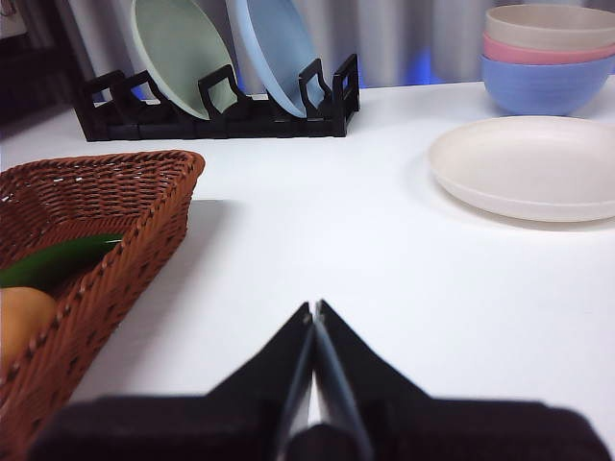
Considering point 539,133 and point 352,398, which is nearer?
point 352,398

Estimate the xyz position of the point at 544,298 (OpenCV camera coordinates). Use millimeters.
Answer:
(145, 44, 276)

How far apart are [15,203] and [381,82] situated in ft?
1.860

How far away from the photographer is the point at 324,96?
630mm

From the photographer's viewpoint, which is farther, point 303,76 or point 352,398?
point 303,76

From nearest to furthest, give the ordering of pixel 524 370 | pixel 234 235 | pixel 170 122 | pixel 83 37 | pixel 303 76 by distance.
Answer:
pixel 524 370, pixel 234 235, pixel 303 76, pixel 170 122, pixel 83 37

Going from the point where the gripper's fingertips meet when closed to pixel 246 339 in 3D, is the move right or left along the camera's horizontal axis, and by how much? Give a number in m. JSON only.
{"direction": "left", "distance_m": 0.045}

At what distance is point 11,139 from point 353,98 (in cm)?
57.2

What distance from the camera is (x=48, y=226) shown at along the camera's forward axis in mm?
407

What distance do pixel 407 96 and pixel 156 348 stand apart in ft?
1.829

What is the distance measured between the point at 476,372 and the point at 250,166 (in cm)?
36.2

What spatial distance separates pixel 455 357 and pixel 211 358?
14.3cm

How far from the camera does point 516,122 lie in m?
0.468

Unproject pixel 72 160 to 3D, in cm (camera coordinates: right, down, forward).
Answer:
(-22.6, -6.4, 40.5)

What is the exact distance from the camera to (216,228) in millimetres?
400

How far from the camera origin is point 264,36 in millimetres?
570

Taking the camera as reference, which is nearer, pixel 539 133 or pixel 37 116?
pixel 539 133

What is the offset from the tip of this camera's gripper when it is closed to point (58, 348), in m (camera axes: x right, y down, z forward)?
(-0.122, 0.027, 0.082)

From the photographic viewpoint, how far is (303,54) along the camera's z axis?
2.102 feet

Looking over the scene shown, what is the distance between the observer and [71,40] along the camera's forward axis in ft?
2.673

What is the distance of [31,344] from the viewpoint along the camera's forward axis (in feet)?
0.651

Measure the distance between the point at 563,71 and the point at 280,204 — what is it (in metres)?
0.332

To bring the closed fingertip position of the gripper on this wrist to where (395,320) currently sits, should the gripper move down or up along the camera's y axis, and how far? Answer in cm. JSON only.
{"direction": "down", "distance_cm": 2.8}

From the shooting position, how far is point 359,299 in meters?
0.295

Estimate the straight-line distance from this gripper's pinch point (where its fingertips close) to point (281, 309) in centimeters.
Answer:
17.5

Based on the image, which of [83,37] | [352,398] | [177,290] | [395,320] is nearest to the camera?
[352,398]

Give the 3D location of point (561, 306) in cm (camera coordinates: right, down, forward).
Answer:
(15.2, 4.8, 26.8)
